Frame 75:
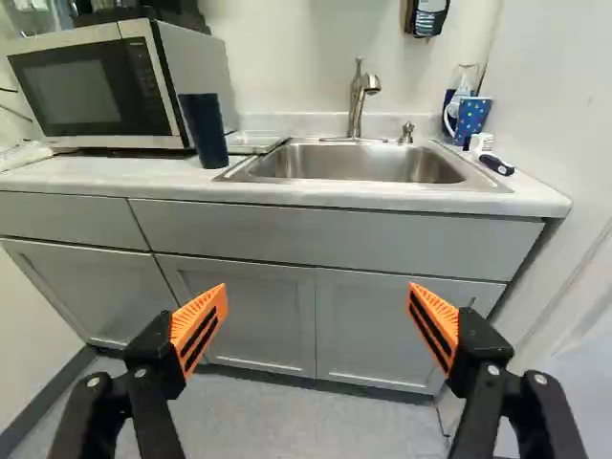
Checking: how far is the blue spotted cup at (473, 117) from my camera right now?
27.2 inches
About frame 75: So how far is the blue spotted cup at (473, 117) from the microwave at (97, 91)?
42.4 inches
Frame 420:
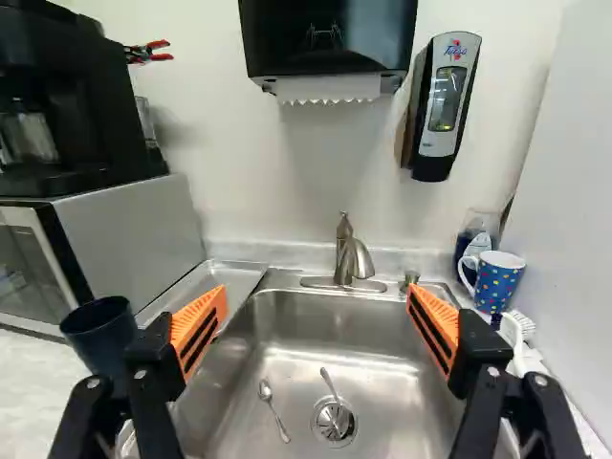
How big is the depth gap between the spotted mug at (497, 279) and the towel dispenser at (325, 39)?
6.2 inches
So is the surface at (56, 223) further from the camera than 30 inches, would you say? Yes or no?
no
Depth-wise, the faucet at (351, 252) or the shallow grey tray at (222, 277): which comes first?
the faucet
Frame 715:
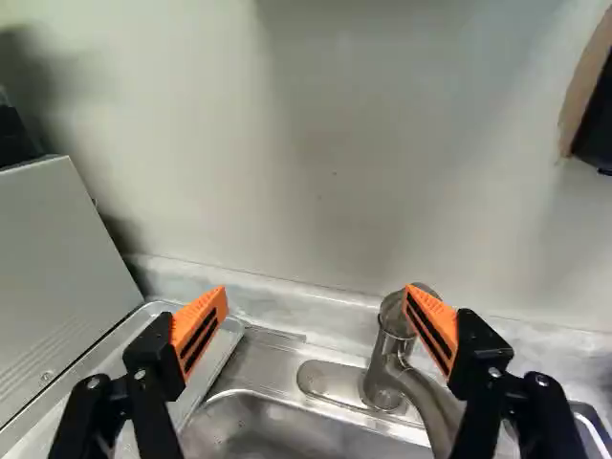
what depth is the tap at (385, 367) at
10.5 inches
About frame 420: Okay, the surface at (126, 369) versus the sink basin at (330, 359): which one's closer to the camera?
the surface at (126, 369)
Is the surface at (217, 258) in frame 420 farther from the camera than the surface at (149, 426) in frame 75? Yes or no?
yes
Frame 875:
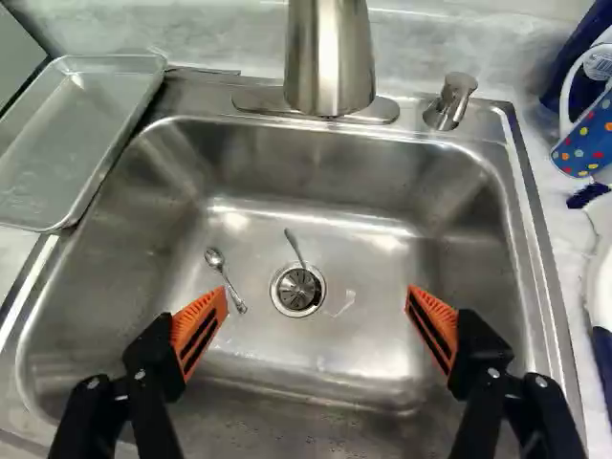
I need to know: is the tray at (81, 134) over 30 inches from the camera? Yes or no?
no
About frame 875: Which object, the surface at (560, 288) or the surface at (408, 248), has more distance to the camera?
the surface at (408, 248)
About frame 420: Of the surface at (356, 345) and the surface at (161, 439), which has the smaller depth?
the surface at (161, 439)
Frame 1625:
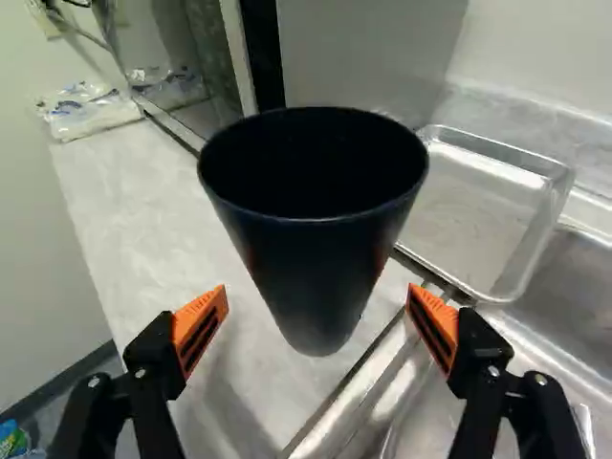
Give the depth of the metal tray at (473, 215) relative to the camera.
11.7 inches
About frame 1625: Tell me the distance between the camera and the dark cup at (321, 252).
2.8 inches
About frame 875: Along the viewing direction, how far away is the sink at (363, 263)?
18.6 inches
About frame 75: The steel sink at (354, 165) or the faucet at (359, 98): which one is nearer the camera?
the faucet
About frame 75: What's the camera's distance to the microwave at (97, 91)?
22.8 inches
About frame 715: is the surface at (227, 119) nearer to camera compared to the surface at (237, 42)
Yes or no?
no
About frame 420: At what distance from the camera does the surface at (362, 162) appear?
25.2 inches
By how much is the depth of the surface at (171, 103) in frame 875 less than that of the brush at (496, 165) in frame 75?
6.4 inches
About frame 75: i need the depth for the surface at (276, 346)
31.9 inches
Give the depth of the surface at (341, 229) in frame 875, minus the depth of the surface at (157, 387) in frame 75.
15.6 inches
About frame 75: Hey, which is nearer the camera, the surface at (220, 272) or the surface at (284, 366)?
the surface at (220, 272)
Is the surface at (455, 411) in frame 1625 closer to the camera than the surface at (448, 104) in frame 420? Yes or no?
yes
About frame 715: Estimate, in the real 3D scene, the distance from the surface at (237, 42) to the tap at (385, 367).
16.1 inches
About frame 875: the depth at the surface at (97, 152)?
12.7 inches
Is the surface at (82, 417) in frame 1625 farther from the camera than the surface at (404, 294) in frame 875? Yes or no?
no
